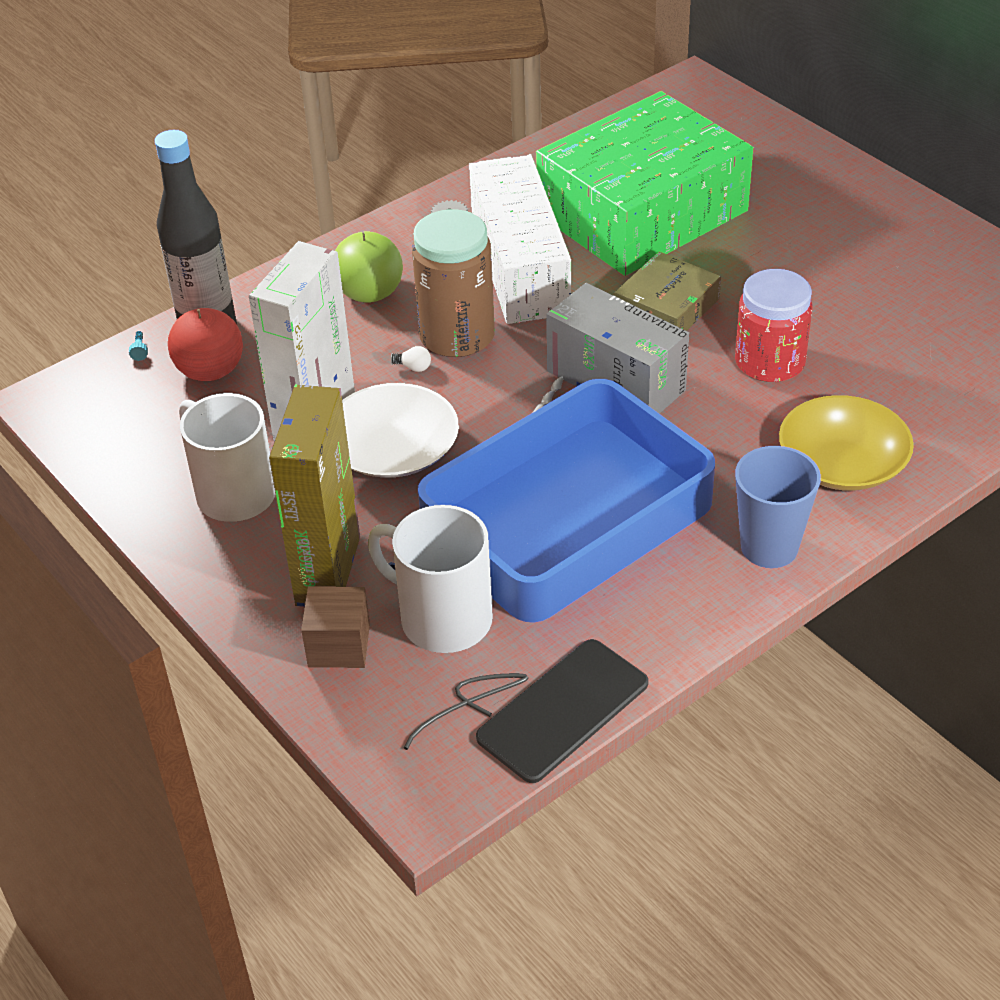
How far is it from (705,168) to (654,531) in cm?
48.0

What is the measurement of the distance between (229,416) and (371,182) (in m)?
1.889

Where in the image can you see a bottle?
(190,234)

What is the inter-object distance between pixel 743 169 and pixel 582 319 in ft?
1.059

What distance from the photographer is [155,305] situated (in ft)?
10.278

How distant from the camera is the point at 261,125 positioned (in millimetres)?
3544

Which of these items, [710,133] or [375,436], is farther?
[710,133]

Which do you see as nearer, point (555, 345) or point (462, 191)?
point (555, 345)

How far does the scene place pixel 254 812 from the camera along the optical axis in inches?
92.11

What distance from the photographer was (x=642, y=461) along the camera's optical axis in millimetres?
1610

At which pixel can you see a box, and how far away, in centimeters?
[617, 346], 161.7 centimeters

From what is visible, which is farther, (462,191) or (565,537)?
(462,191)

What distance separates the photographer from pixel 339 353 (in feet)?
5.348

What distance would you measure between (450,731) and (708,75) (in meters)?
1.032

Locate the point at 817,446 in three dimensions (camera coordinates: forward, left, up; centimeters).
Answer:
(161.5, -30.0, 5.1)

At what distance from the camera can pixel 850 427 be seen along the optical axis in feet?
5.329

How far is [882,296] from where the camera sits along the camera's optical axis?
177.6 cm

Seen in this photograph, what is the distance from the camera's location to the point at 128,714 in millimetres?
1006

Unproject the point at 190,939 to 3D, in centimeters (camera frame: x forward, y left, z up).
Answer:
(120.6, 21.9, -31.1)
